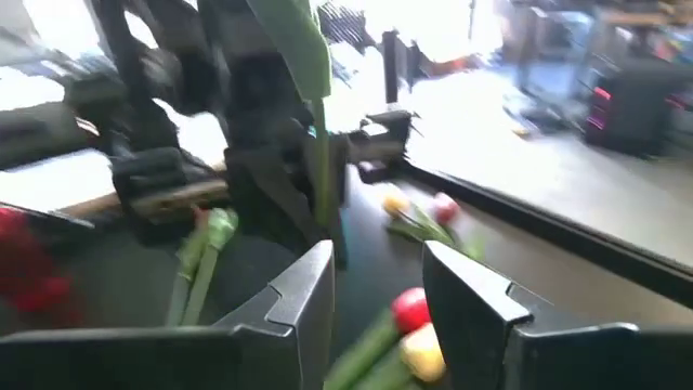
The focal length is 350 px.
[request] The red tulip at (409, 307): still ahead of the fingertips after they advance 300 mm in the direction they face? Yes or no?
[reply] No
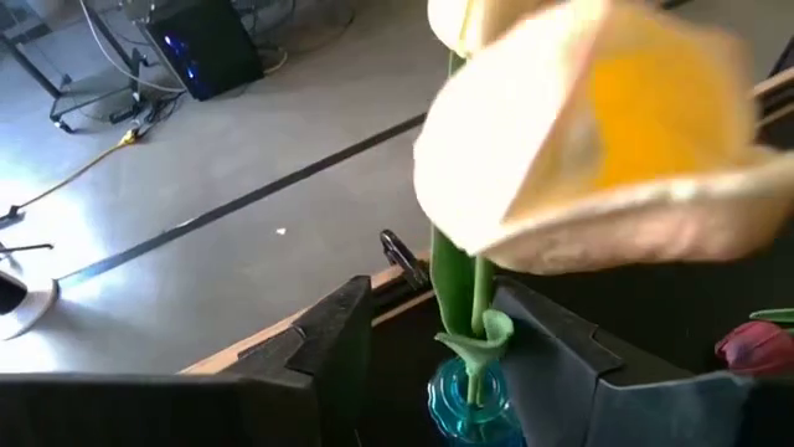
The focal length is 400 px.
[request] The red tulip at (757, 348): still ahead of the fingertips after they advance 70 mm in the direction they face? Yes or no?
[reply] Yes
